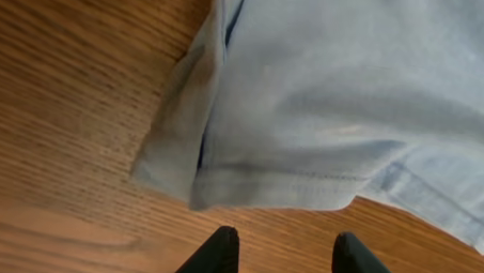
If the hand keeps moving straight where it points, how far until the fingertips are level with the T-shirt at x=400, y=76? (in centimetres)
7.2 centimetres
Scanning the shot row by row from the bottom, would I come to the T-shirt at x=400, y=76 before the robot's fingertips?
no
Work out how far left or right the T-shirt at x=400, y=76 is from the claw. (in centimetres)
4.9 centimetres to the right
